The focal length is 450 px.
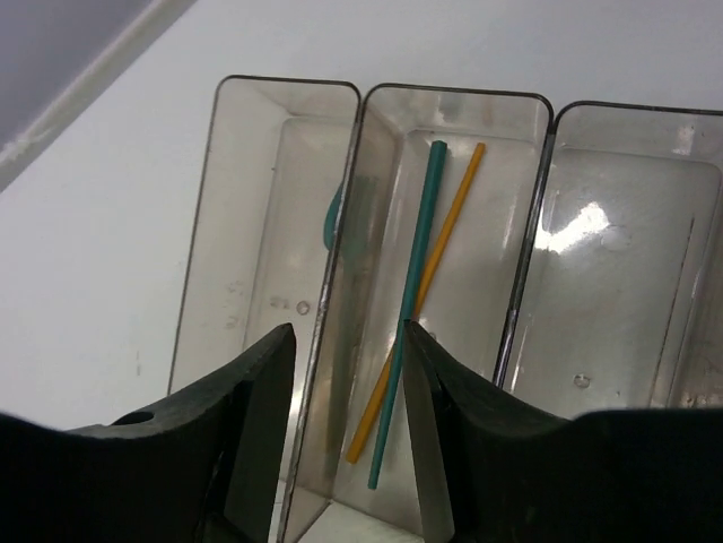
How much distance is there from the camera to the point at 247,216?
0.276 metres

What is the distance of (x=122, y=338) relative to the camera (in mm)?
325

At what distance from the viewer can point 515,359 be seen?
22.9cm

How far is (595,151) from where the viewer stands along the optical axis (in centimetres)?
21.7

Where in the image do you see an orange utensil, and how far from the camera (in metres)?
[449,221], 0.239 metres

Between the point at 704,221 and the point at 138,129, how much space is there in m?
0.352

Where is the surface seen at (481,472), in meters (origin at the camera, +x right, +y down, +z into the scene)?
(0.013, 0.022, 0.048)

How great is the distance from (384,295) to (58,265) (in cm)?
27.2

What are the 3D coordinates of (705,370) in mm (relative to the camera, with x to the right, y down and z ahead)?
(154, 43, 199)

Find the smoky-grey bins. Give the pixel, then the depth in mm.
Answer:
[452, 93], 183 mm

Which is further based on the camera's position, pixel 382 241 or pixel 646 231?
pixel 382 241

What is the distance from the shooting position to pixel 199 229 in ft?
0.732

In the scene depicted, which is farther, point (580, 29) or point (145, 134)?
point (145, 134)

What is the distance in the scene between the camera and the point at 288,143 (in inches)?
10.88

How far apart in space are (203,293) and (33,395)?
23.1 cm

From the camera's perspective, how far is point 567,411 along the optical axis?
0.724ft

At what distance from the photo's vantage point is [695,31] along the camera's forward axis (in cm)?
20.5

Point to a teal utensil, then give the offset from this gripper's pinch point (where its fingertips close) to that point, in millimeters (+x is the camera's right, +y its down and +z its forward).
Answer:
(418,250), offset (35, -32, 94)

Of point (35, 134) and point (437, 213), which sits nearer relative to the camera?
point (437, 213)

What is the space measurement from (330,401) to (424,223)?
0.353 feet
